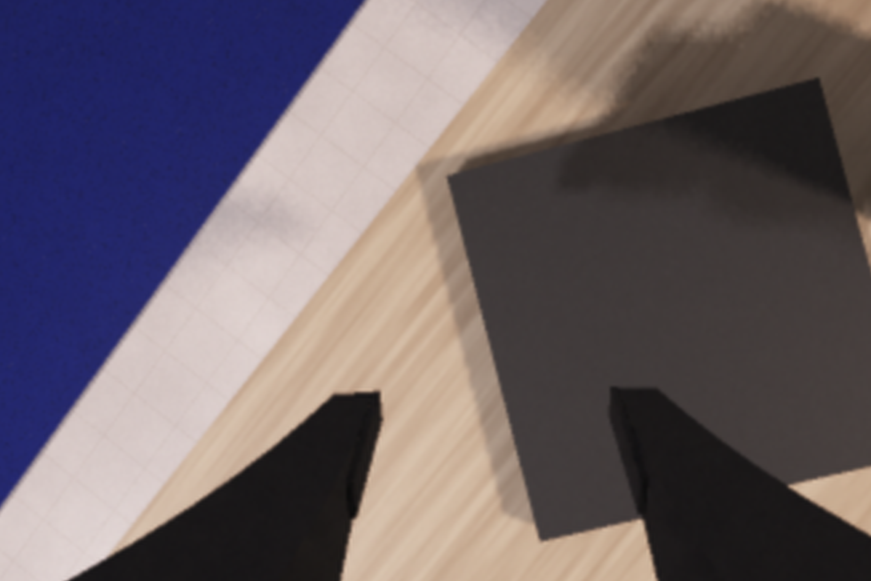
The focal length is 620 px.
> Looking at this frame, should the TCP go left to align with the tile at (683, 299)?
nope
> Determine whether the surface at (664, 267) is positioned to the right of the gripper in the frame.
yep
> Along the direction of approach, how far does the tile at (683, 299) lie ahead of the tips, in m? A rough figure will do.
about 0.06 meters
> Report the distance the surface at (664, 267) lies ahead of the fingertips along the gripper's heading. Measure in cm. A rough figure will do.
about 6 centimeters
